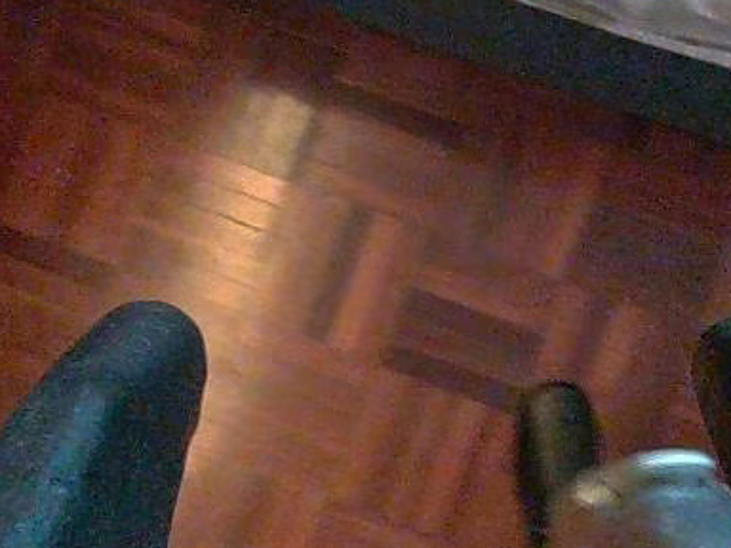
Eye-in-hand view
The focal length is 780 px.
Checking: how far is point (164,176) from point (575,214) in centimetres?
about 36.0 centimeters
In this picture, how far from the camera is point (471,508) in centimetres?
about 65.7 centimeters
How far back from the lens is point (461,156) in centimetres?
about 67.3 centimeters
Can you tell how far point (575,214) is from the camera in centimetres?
about 66.5 centimeters
